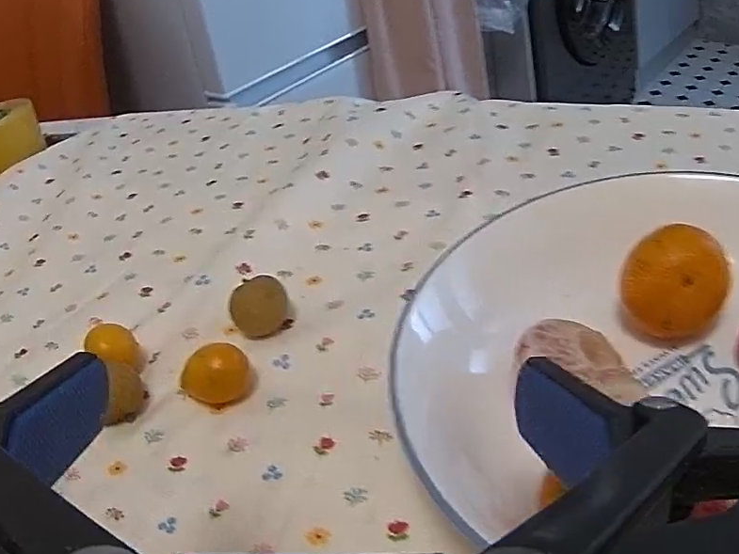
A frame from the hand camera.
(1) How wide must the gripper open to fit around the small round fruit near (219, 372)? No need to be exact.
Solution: 3 cm
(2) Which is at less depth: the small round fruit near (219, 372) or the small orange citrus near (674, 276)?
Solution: the small orange citrus
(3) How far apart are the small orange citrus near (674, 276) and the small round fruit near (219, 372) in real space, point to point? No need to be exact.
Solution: 17 cm
